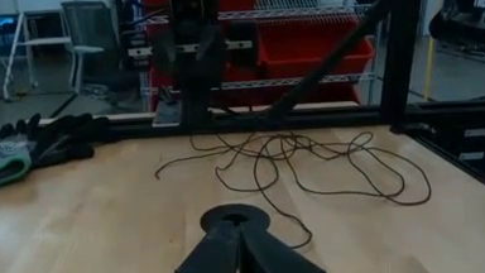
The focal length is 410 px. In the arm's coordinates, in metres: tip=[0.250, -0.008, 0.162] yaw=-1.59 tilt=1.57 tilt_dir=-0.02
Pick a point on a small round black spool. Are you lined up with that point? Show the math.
Small round black spool: pixel (226, 210)
Spot straight below the gripper: below the picture
Gap right in the picture ≈ 0.007 m
Gap up in the picture ≈ 0.295 m
Picture right, in the arm's axes = (cos(yaw), sin(yaw)) = (cos(-1.59), sin(-1.59)) = (-0.019, -1.000)
Picture up, in the arm's axes = (-sin(yaw), cos(yaw)) = (1.000, -0.019)
Move = gap right × picture right + gap up × picture up = 0.007 × (-0.019, -1.000) + 0.295 × (1.000, -0.019) = (0.295, -0.013) m
Goal = tip + move = (0.250, -0.008) + (0.295, -0.013) = (0.545, -0.021) m
Length of the move = √(0.295² + (-0.013)²) = 0.295 m
Lined up (within 0.02 m)? 0.295 ≥ 0.02, so no
